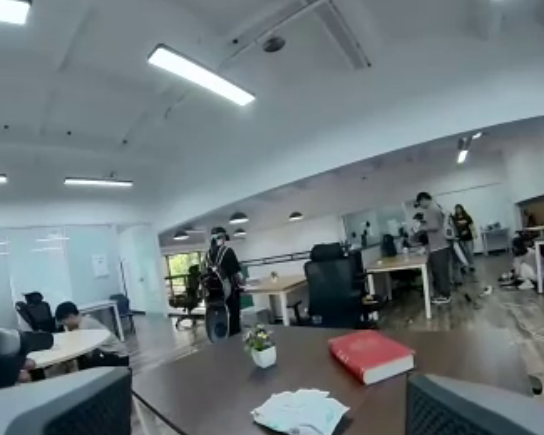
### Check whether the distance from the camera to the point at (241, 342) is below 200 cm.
Yes.

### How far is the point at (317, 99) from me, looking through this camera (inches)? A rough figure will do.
142 in.

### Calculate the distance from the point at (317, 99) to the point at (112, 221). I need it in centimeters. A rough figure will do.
486 cm.

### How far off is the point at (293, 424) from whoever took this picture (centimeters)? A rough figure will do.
43 cm.

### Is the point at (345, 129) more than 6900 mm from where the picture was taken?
No.

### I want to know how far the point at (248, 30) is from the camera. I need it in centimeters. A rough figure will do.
271 cm.

